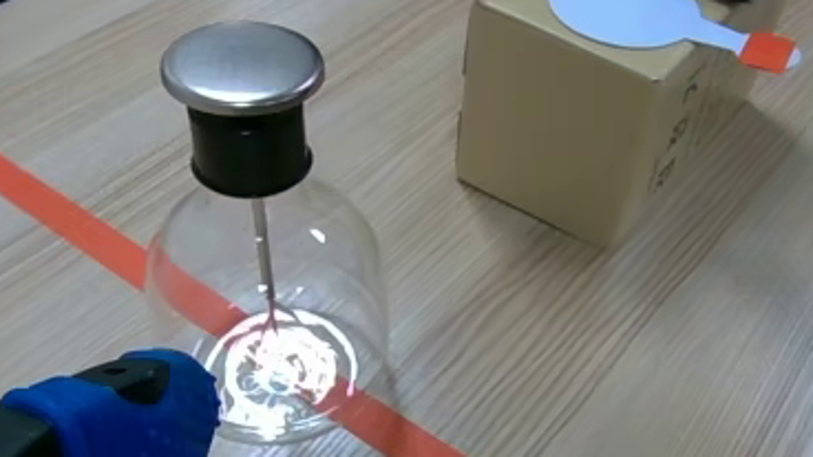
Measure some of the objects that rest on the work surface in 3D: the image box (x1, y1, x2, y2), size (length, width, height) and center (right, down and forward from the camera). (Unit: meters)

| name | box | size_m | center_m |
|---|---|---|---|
| clear glass bottle | [146, 22, 389, 444] | [0.078, 0.056, 0.156] | [-0.050, 0.016, 0.319] |

